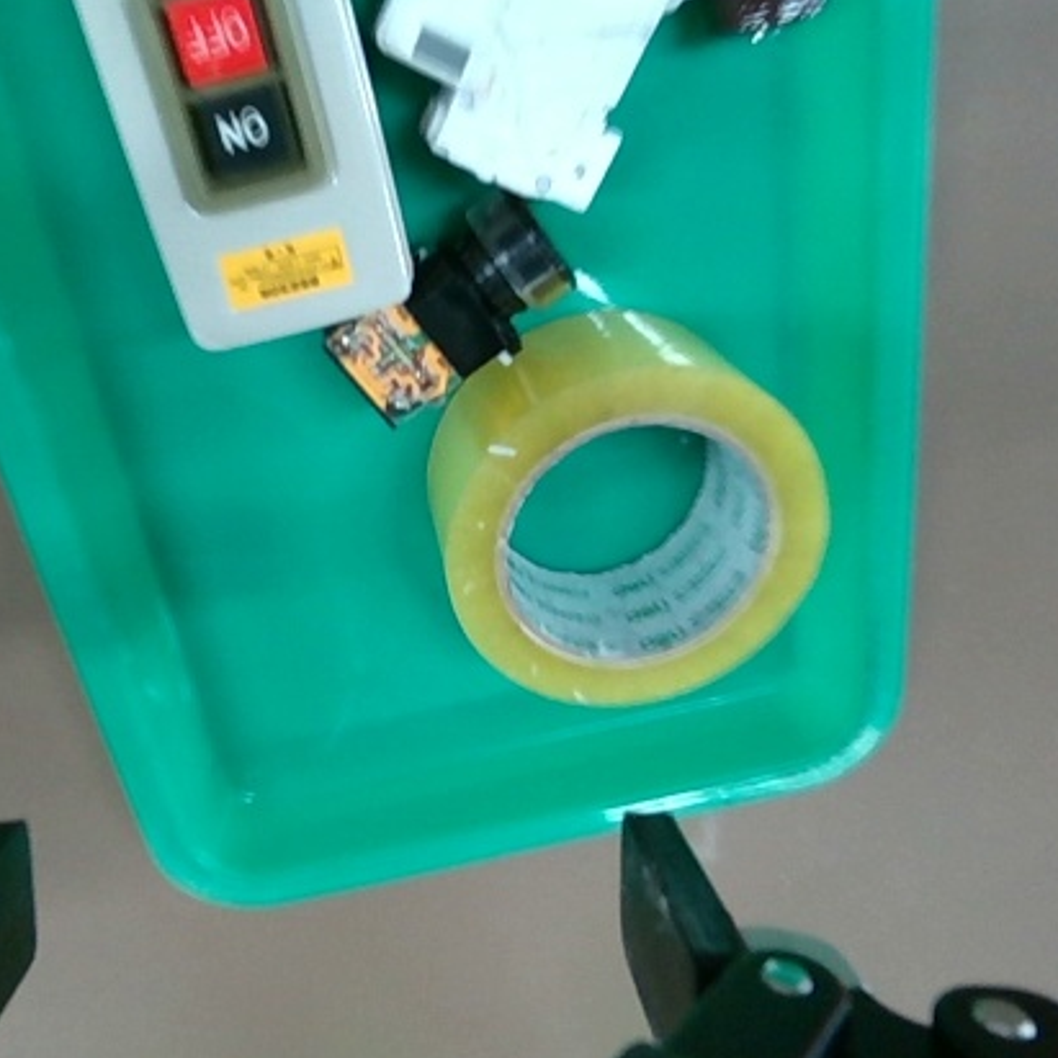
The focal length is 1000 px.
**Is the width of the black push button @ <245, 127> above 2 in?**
no

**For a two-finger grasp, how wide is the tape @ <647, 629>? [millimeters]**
107 mm

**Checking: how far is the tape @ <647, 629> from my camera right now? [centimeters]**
31.1 cm

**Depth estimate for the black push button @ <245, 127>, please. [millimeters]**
221 mm

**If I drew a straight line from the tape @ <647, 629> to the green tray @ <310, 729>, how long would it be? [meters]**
0.126 m

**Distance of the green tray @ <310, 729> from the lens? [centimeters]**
35.7 cm

